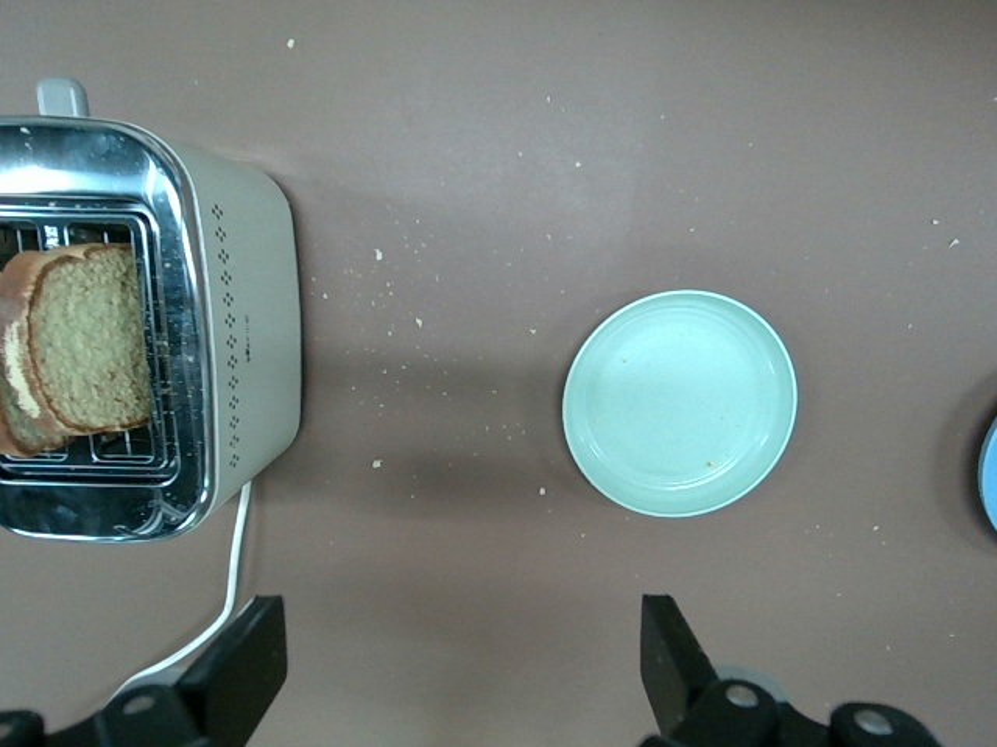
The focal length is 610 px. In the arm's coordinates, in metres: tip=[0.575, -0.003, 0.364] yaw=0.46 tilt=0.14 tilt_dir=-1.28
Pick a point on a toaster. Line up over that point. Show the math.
Toaster: at (242, 350)
Spot straight below the gripper: (501, 355)
Offset right in the image: about -0.166 m
Offset up in the image: about 0.031 m
Image right, in the arm's axes = (cos(yaw), sin(yaw)) = (cos(0.46), sin(0.46)) = (0.896, 0.444)
Image up, in the arm's axes = (-sin(yaw), cos(yaw)) = (-0.444, 0.896)
Move = offset right * image right + offset up * image up = -0.166 * (0.896, 0.444) + 0.031 * (-0.444, 0.896) = (-0.163, -0.046) m
Goal = tip + move = (0.575, -0.003) + (-0.163, -0.046) = (0.412, -0.049) m
Distance to move = sqrt((-0.163)^2 + (-0.046)^2) = 0.169 m
Already lined up (within 0.02 m)? 0.169 >= 0.02, so no
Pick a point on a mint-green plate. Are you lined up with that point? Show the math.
Mint-green plate: at (679, 402)
Spot straight below the gripper: (501, 355)
Offset right in the image: about 0.155 m
Offset up in the image: about -0.042 m
Image right, in the arm's axes = (cos(yaw), sin(yaw)) = (cos(0.46), sin(0.46)) = (0.896, 0.444)
Image up, in the arm's axes = (-sin(yaw), cos(yaw)) = (-0.444, 0.896)
Move = offset right * image right + offset up * image up = 0.155 * (0.896, 0.444) + (-0.042) * (-0.444, 0.896) = (0.158, 0.031) m
Goal = tip + move = (0.575, -0.003) + (0.158, 0.031) = (0.733, 0.028) m
Distance to move = sqrt(0.158^2 + 0.031^2) = 0.161 m
Lined up (within 0.02 m)? 0.161 >= 0.02, so no
